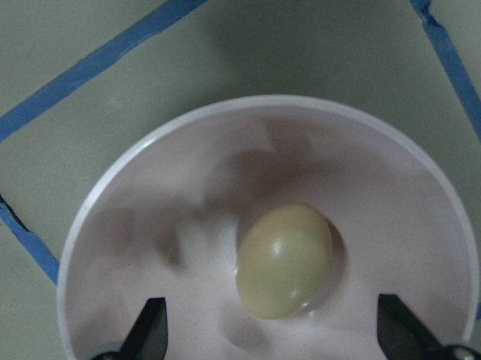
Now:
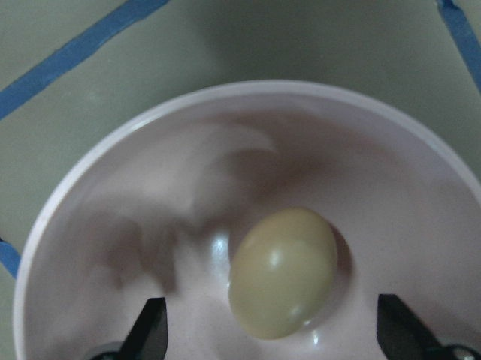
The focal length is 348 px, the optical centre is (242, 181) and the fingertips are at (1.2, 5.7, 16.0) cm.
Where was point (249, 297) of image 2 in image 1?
[255, 279]
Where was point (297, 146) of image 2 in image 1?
[296, 149]
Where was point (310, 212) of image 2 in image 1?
[308, 207]
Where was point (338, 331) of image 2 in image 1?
[333, 312]
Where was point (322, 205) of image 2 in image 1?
[319, 200]
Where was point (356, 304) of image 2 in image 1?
[349, 289]
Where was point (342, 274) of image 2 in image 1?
[336, 262]
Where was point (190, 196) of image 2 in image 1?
[200, 192]
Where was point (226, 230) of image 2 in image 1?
[233, 222]
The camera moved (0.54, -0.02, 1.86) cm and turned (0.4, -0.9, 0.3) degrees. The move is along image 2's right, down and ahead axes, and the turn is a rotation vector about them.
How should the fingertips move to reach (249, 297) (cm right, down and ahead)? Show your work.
Match in image 1: (255, 279)
Lens distortion: small
Corrected for the turn = (255, 279) rotated by (-0.4, 0.9, -0.3) degrees = (261, 282)
Disparity in y = 282 - 297 = -15 px
Pixels from centre = 282 - 181 = 101 px
Depth = (focal length * move down - pixels from centre * move ahead) / disparity = (348 * (-0.02) - 101 * 1.86) / (-15) = (-6.96 - 187.86) / (-15) = -194.82 / (-15) = 13.0 cm
Right of the camera = (x - centre x) * depth / focal length = (249 - 242) * 13.0 / 348 = 0.3 cm
Down from the camera = (y - centre y) * depth / focal length = (297 - 181) * 13.0 / 348 = 4.3 cm
Offset = (right, down, depth) - fingertips = (0.3, 4.3, 13.0) - (1.2, 5.7, 16.0) = (-0.9, -1.4, -3.0) cm
Would the fingertips close on that exact spot? maybe
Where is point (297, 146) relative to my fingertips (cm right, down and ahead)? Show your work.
Match in image 1: (296, 149)
Lens distortion: small
Corrected for the turn = (296, 149) rotated by (-0.4, 0.9, -0.3) degrees = (301, 151)
Disparity in y = 151 - 146 = 5 px, too small to triangulate
Depth: about 14.7 cm
Right of the camera = (x - centre x) * depth / focal length = (297 - 242) * 14.7 / 348 = 2.3 cm
Down from the camera = (y - centre y) * depth / focal length = (146 - 181) * 14.7 / 348 = -1.5 cm
Offset = (right, down, depth) - fingertips = (2.3, -1.5, 14.7) - (1.2, 5.7, 16.0) = (1.1, -7.2, -1.3) cm
Would the fingertips close on that exact spot? no
